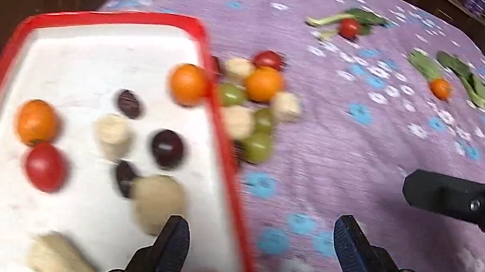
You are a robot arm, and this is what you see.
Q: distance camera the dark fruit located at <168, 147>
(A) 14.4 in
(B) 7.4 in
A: (B) 7.4 in
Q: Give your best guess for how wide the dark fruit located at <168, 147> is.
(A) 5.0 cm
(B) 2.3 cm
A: (B) 2.3 cm
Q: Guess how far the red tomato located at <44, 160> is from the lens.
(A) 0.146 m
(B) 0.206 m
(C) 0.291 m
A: (A) 0.146 m
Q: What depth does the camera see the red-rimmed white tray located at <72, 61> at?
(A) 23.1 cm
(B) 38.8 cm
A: (A) 23.1 cm
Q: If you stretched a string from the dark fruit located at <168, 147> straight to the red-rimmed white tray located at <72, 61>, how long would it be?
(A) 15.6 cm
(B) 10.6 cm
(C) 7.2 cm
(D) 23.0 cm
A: (A) 15.6 cm
